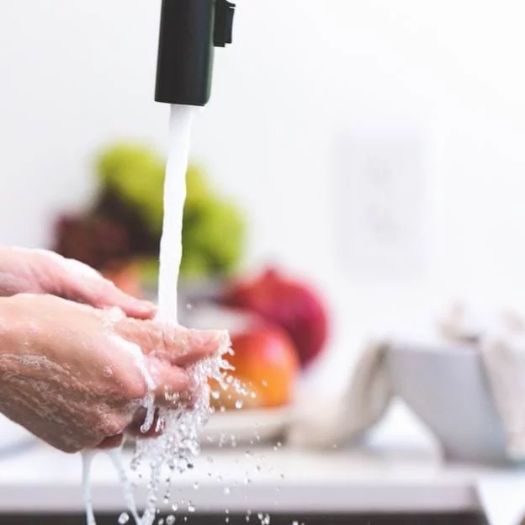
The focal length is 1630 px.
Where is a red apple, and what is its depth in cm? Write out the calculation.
Position in the image: (285, 310)
Opposite edges: (243, 280), (326, 339)
Span in the image = sqrt((326 - 243)^2 + (339 - 280)^2) = 102 px
True span ≈ 8.3 cm
Distance = focal length * true span / span in the image = 1630 * 8.3 / 102 = 132.6 cm
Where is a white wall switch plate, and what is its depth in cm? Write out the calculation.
Position in the image: (380, 203)
Opposite edges: (375, 128), (384, 277)
Span in the image = sqrt((384 - 375)^2 + (277 - 128)^2) = 149 px
True span ≈ 12.7 cm
Distance = focal length * true span / span in the image = 1630 * 12.7 / 149 = 138.9 cm
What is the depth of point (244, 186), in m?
1.408
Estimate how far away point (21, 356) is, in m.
0.860
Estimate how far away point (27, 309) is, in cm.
86.9
